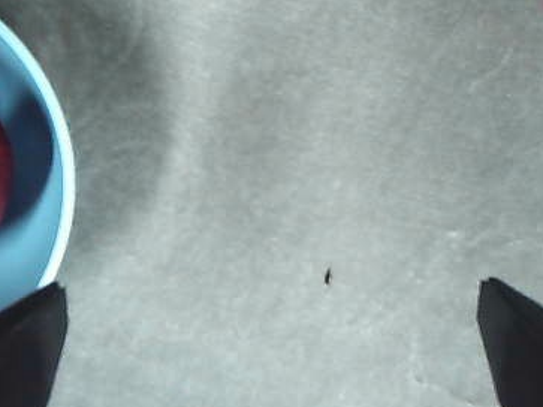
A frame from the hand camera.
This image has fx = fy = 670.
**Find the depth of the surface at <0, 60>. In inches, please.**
8.4

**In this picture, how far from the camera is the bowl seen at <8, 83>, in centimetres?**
22.1

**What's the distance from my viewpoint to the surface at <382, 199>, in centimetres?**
24.4

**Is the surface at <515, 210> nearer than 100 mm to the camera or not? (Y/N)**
N

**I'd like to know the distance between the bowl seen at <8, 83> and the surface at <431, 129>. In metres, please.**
0.148

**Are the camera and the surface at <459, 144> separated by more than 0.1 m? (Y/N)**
Y

